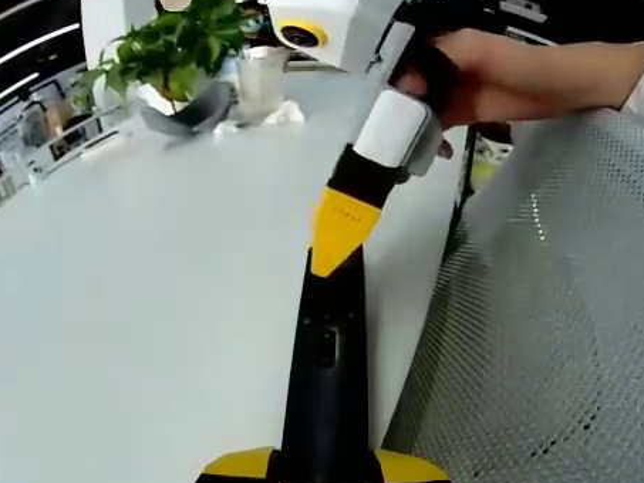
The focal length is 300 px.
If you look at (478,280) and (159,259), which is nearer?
(478,280)

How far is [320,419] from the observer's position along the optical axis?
0.11 metres

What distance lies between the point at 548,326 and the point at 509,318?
0.095 ft

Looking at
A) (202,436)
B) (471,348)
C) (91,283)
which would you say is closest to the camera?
(202,436)

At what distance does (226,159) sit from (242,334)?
0.29 metres

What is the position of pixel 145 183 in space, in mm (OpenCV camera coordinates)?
(-237, -89, 355)

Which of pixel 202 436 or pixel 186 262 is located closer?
pixel 202 436

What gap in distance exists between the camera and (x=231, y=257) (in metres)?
0.22

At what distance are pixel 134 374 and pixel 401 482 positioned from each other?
158 millimetres

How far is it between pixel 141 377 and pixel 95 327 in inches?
2.78

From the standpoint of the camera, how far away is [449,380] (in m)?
0.15

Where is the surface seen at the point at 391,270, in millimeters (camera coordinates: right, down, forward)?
(48, 19, 202)

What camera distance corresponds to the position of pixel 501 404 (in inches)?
4.38

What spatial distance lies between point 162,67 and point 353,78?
76.4 cm

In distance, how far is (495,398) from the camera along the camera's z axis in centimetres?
11.7

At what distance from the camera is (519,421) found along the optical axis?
9.5 cm

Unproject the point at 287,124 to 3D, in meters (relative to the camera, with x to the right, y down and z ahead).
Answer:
(-0.059, -0.208, 0.498)

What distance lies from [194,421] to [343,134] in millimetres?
420

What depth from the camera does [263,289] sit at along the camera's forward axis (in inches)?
7.60

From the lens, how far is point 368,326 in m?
0.17

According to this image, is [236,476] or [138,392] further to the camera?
[138,392]

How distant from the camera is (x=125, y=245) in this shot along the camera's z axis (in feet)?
0.81

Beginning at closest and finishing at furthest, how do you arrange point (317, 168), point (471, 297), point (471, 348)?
1. point (471, 348)
2. point (471, 297)
3. point (317, 168)
